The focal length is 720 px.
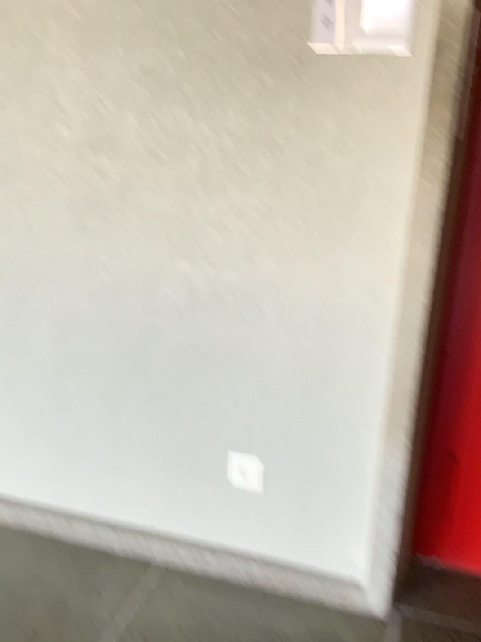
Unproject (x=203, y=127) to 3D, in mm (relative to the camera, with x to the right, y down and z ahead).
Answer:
(-88, -461, 1728)

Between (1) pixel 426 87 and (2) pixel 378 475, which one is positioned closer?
(1) pixel 426 87

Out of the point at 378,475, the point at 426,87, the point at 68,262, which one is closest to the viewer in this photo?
the point at 426,87

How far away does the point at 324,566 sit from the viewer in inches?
78.2

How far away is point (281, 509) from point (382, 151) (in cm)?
98

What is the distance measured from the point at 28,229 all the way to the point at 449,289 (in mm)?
1136

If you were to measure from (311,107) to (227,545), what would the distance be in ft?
3.99

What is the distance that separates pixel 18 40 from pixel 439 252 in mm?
1172

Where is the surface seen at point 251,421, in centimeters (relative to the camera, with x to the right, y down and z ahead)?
(3, 27, 192)

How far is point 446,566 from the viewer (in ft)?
7.01

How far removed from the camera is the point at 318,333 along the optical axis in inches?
70.5

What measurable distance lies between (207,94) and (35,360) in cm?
91

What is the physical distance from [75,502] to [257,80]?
1334 mm

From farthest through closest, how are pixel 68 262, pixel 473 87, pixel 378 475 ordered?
pixel 68 262, pixel 378 475, pixel 473 87

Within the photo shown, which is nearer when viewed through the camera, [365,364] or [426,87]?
[426,87]

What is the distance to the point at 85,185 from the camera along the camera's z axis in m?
1.87

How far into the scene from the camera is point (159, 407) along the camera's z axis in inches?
78.8

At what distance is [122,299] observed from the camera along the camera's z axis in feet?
6.35

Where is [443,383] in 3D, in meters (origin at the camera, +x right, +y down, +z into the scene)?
(0.56, 0.17, 1.98)

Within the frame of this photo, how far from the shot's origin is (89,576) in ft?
6.72

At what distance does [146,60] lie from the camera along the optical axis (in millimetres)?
1724

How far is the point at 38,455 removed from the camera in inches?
86.2
